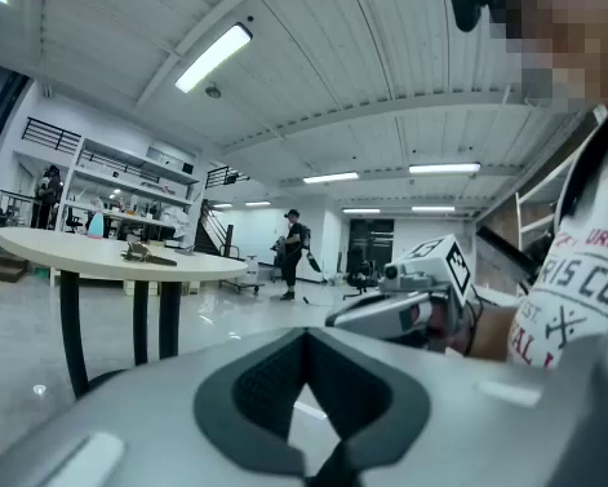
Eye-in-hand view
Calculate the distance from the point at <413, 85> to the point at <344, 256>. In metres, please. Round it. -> 4.6 meters
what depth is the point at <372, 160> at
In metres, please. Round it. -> 3.5 meters
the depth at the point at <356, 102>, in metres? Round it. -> 2.1 meters
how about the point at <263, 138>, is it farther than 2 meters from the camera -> Yes
